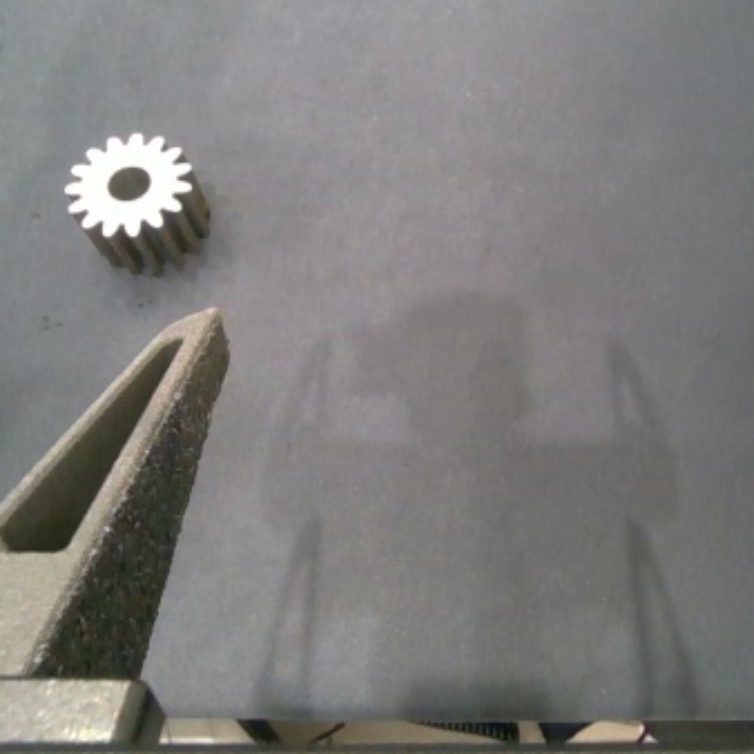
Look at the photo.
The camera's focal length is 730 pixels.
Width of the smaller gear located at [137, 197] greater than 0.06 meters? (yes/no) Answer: No.
